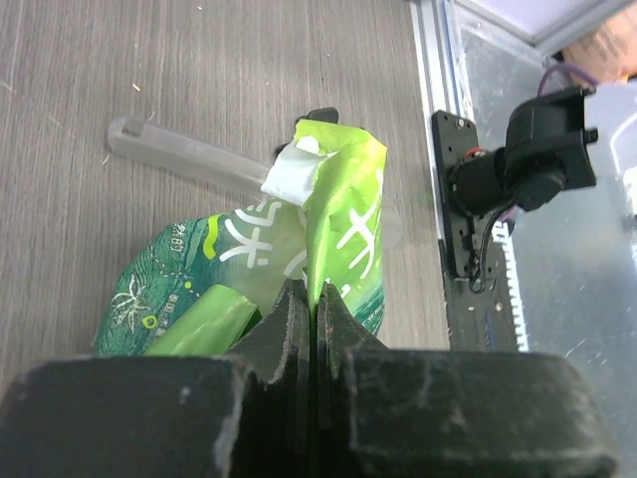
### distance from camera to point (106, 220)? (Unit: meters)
~0.262 meters

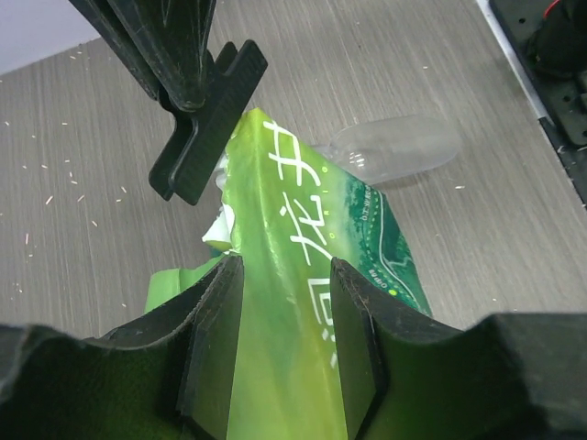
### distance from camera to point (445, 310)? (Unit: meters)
~0.332 meters

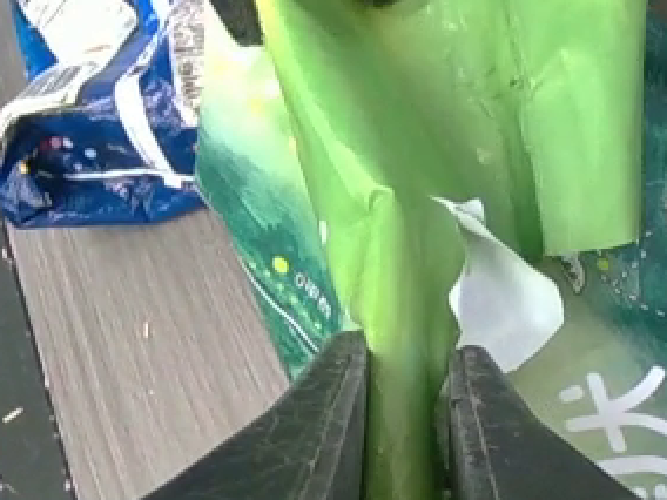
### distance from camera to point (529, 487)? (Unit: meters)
~0.085 meters

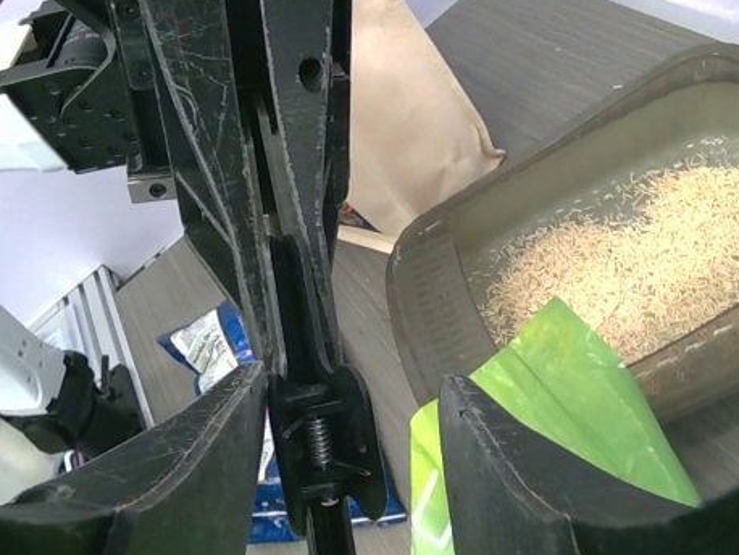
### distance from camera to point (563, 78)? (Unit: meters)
~0.696 meters

